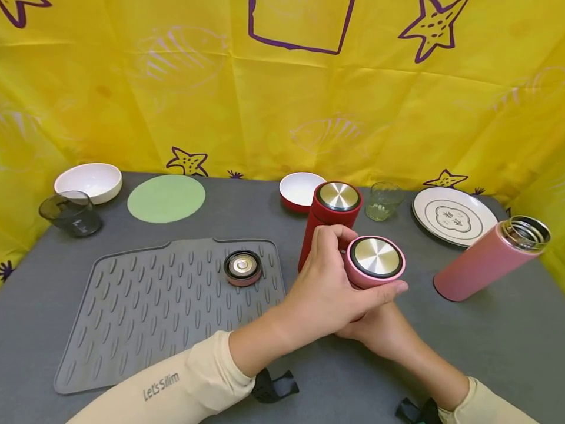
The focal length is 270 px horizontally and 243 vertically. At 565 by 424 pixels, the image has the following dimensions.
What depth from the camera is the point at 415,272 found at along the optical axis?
51.8 cm

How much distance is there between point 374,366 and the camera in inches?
16.38

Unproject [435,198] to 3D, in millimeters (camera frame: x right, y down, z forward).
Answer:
(383, -38, 656)

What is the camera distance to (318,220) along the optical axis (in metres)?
0.352

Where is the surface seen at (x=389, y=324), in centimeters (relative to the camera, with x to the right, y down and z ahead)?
(14.4, 16.8, 35.7)

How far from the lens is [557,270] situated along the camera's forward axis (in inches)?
21.65

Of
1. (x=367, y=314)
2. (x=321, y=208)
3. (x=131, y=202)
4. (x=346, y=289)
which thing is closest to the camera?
(x=346, y=289)

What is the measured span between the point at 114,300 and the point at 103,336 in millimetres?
60

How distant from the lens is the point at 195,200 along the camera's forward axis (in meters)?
0.624

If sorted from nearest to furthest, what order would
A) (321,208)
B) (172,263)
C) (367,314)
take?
(321,208) < (367,314) < (172,263)

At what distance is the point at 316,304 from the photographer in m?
0.263

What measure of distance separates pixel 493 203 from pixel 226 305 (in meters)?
0.697

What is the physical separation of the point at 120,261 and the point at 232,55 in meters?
0.440

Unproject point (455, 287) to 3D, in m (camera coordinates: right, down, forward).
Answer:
(0.312, 0.152, 0.471)

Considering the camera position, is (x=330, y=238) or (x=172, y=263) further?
(x=172, y=263)

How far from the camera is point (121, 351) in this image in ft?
1.344

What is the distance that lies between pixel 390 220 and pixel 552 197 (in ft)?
1.078

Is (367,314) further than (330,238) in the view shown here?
Yes

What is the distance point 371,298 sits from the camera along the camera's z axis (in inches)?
10.54

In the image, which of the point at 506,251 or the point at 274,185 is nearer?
the point at 506,251

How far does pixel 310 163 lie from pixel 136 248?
40.0 centimetres

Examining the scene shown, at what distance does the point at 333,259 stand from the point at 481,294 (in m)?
0.416

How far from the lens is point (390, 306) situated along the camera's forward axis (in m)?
0.380
